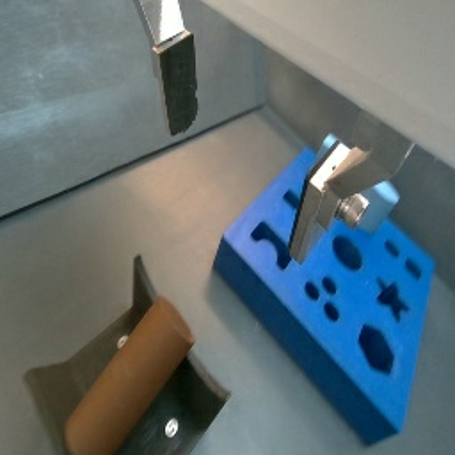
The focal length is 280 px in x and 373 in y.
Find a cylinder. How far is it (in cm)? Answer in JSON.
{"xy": [111, 407], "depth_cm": 19.8}
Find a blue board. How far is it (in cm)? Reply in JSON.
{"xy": [352, 315], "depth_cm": 31.3}
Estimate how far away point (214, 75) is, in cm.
50.2
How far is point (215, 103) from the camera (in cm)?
50.5
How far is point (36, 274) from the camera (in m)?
0.291
